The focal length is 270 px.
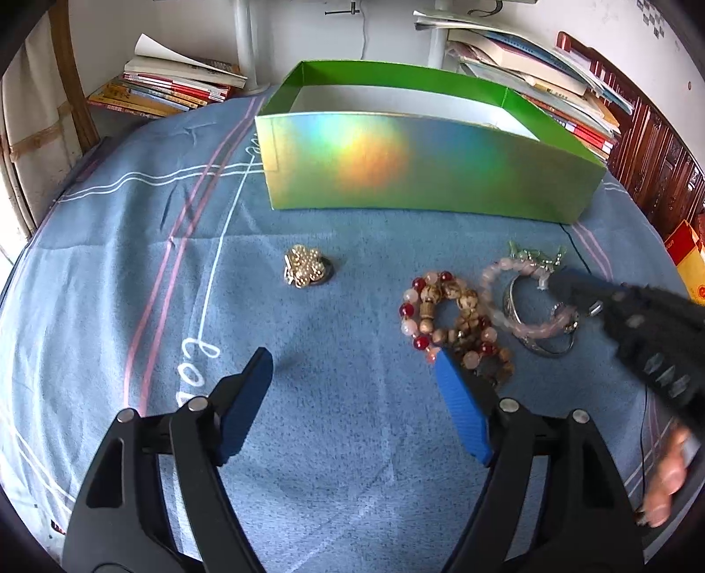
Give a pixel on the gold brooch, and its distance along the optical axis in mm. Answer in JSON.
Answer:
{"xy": [306, 266], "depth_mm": 142}

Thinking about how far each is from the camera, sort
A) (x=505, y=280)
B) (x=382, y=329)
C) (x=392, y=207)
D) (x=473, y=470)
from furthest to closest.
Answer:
(x=392, y=207)
(x=505, y=280)
(x=382, y=329)
(x=473, y=470)

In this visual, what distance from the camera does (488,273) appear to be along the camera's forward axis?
0.526 ft

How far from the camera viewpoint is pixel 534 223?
0.628ft

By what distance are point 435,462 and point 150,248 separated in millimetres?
229

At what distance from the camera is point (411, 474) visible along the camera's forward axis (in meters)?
0.095

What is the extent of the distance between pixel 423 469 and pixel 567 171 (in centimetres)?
22.0

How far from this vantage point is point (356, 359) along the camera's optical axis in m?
0.128

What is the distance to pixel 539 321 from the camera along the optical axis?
0.140 meters

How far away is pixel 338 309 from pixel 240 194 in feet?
0.429

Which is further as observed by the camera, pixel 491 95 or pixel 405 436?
pixel 491 95

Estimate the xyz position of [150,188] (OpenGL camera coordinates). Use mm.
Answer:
(-206, 93, -208)

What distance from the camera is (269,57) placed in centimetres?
38.8

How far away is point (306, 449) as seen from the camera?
0.101 metres

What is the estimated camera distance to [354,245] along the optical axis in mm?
169

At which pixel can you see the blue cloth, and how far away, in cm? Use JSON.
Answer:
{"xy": [131, 264], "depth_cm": 15.3}

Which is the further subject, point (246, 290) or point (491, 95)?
point (491, 95)

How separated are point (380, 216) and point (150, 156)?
0.308m

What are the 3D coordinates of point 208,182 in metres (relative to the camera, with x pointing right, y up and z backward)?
(-0.130, 0.088, -0.209)
